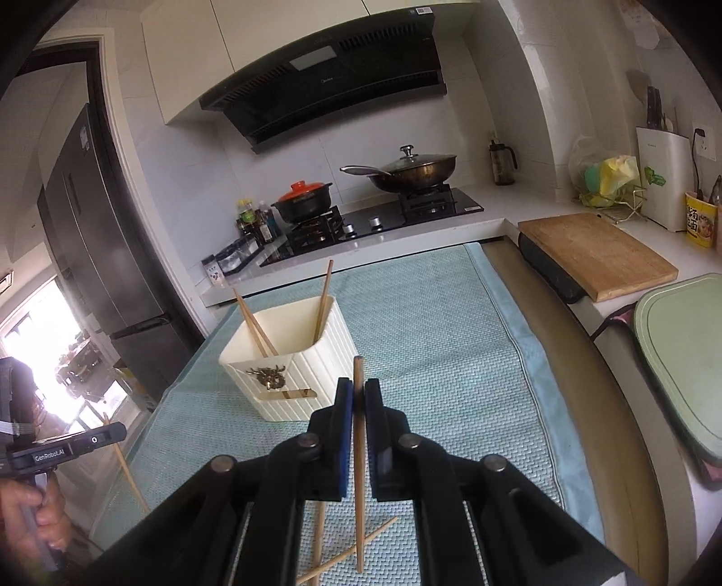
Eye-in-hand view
<question>farther from camera: pixel (209, 230) than pixel (255, 208)? Yes or no?</question>
<answer>No</answer>
<question>Any idea how far pixel (194, 226) is from pixel (209, 230) in millimetres? Number only.</question>
<answer>89</answer>
<question>Tell me the distance between the camera and pixel (270, 359). [millimetres] Number only.</question>
<answer>311</answer>
<question>What distance separates pixel (283, 178) from pixel (276, 144) in millimetres? Number only.</question>
<answer>179</answer>
